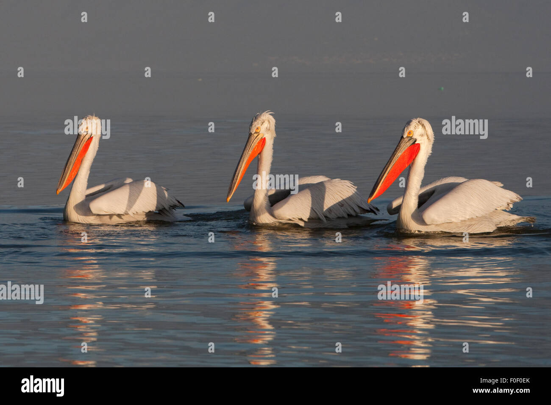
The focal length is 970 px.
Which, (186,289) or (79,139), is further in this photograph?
(79,139)

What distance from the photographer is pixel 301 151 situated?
17.9m

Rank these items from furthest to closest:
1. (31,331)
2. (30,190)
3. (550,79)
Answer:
(550,79) > (30,190) > (31,331)

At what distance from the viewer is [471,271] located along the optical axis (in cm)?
818

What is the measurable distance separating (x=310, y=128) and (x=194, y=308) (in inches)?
661

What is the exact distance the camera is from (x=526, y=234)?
983 cm

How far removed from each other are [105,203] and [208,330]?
4.33 m

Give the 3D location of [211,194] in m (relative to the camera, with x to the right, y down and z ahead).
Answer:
(-0.85, -0.10, 12.94)

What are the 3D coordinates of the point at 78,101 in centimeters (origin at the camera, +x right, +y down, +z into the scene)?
(-745, -382, 3666)

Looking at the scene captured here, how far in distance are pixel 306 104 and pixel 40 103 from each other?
9.69 meters

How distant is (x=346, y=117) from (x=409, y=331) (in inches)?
866

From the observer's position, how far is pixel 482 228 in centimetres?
975

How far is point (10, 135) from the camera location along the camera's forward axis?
2158 centimetres

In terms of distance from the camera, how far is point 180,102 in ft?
122

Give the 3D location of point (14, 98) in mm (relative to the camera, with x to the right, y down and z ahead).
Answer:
(-10688, -4263, 39750)

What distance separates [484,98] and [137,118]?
17661 millimetres

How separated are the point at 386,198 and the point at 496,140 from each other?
8.31m

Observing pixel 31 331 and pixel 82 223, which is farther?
pixel 82 223

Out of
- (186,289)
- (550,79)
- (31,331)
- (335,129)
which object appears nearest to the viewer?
(31,331)

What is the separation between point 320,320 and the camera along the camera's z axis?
6656 millimetres

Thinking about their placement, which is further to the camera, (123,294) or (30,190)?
(30,190)

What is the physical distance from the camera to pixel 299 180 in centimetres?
1093

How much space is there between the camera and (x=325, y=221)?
1037cm
